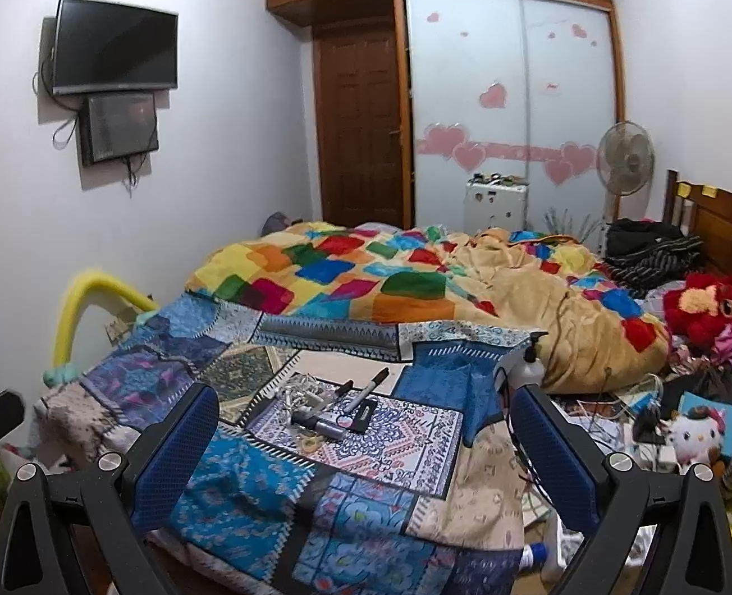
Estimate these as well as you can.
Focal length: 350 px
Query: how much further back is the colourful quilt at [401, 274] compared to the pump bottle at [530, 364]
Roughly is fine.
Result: 0.3m
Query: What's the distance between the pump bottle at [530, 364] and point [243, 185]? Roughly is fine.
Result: 2.1m
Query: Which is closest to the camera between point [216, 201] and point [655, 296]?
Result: point [655, 296]
